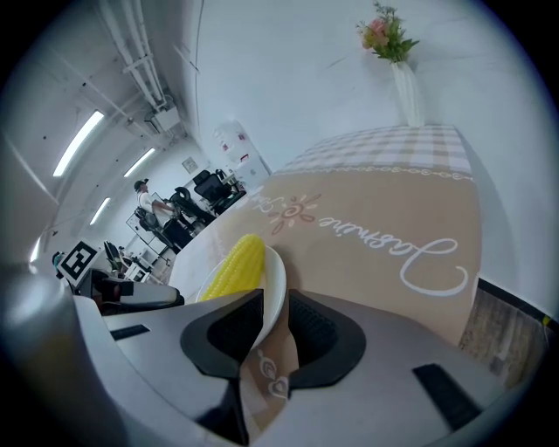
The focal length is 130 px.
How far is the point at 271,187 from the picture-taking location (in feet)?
1.35

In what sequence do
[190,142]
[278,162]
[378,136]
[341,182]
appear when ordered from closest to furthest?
[341,182] < [378,136] < [278,162] < [190,142]

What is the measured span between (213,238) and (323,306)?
0.34 metres

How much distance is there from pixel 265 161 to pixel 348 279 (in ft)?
4.83

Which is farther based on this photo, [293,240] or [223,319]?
[293,240]

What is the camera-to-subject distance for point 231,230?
0.32 meters

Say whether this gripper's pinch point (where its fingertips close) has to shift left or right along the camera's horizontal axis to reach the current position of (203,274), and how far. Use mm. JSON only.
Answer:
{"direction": "left", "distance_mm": 140}

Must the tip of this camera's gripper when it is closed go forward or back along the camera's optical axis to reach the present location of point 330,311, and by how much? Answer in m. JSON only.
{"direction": "back", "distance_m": 0.039}

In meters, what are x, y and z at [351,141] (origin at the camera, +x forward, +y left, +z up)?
(0.372, -0.256, 0.280)

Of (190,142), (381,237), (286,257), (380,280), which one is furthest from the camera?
(190,142)

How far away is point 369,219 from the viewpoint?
135 millimetres

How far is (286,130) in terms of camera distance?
0.80 metres

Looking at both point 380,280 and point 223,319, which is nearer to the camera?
point 223,319

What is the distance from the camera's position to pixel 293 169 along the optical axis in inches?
17.28

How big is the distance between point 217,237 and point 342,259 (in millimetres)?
316

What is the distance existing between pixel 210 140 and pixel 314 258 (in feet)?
10.39

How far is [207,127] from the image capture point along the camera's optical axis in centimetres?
188.7

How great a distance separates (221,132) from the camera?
1.15 meters

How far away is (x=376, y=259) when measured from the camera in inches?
3.95

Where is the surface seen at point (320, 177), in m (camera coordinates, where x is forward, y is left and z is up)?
(0.282, -0.100, 0.105)

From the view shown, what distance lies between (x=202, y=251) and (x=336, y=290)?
0.34m

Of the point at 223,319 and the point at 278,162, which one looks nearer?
the point at 223,319

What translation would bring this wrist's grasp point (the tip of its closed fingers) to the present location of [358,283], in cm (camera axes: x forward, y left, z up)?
(-1.1, -7.6, 0.2)

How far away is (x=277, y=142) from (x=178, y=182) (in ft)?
13.66

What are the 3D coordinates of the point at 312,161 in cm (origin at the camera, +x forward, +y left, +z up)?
(40.2, -11.6, 20.3)

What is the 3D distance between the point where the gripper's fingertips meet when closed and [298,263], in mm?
52

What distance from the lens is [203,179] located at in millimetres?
2134
